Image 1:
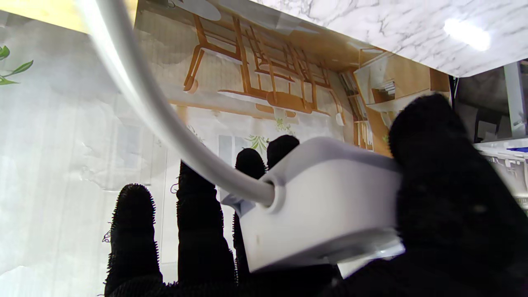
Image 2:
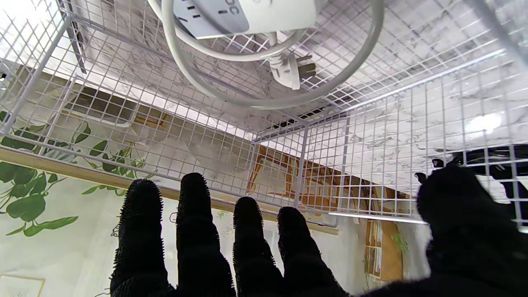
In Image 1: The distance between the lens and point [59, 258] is 39cm.
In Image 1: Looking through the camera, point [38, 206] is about 40cm away.
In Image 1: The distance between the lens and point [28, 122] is 41cm.
